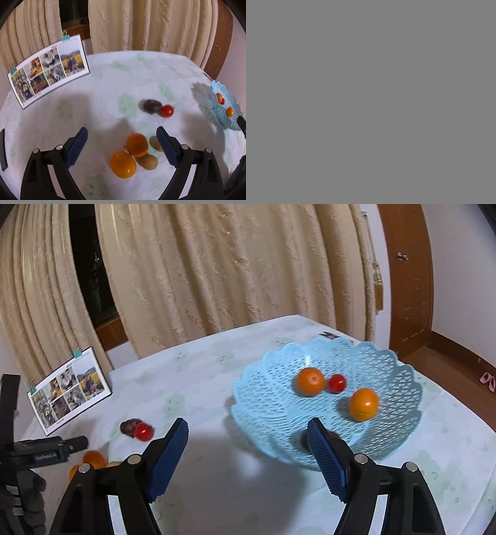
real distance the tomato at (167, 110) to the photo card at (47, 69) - 347 mm
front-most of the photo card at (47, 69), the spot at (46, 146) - the spot at (46, 146)
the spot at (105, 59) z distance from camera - 352 mm
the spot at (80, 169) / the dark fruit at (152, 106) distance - 181 mm
